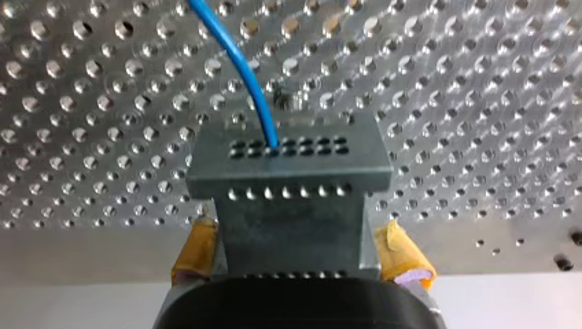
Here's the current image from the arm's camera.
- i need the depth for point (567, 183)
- about 10.7 inches
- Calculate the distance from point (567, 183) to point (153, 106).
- about 10.4 inches
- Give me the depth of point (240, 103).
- about 9.0 inches
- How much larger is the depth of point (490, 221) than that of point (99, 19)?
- about 3.7 inches
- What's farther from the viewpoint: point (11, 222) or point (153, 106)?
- point (11, 222)
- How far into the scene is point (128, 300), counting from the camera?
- about 13.4 inches
